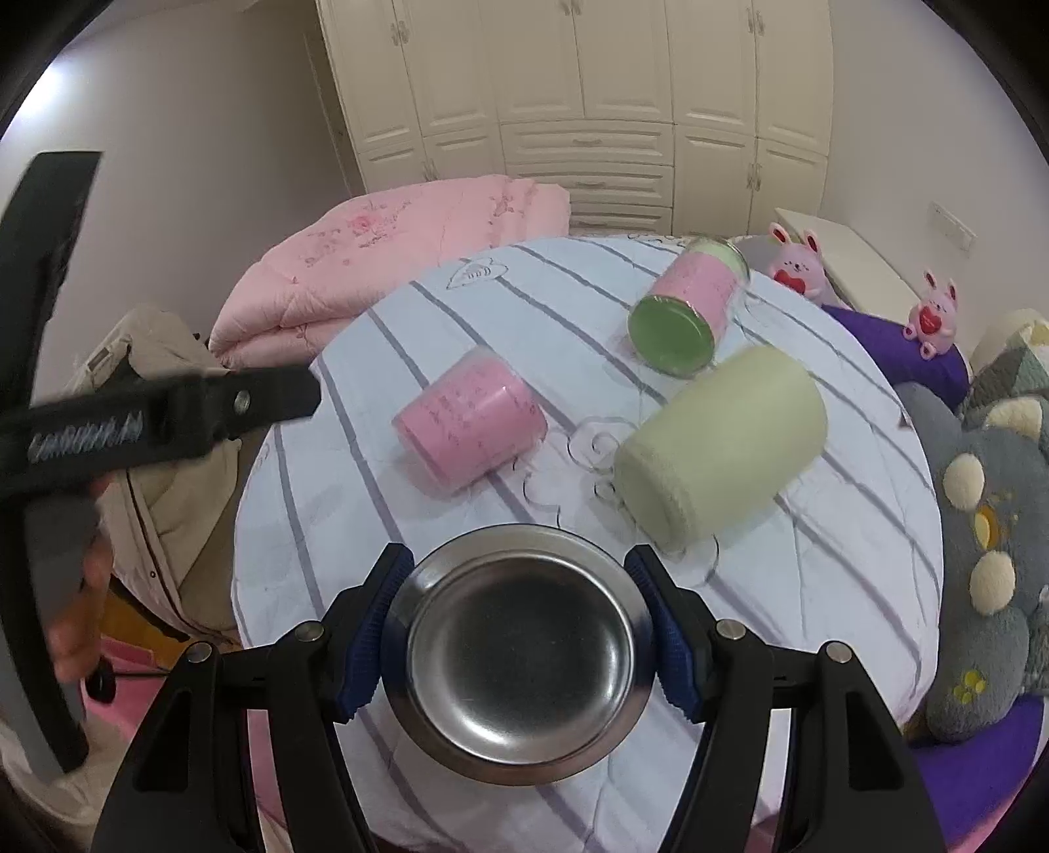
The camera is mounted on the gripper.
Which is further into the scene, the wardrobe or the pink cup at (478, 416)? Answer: the wardrobe
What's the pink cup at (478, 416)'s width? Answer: 0.071 m
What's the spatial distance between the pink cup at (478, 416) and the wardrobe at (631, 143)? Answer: 1.847 m
